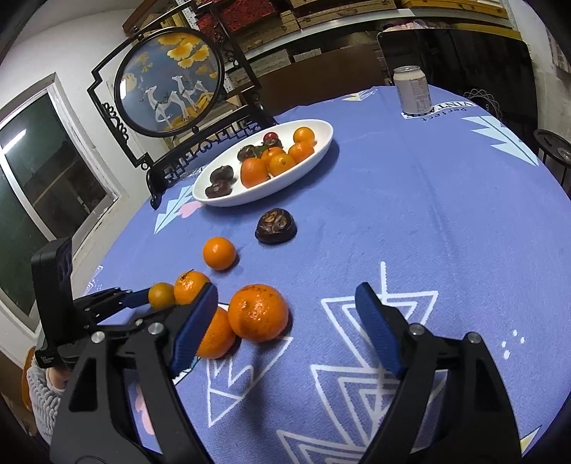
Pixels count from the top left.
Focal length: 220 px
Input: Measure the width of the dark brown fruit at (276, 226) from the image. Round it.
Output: 4cm
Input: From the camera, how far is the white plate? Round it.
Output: 26cm
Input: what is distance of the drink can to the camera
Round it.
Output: 27cm
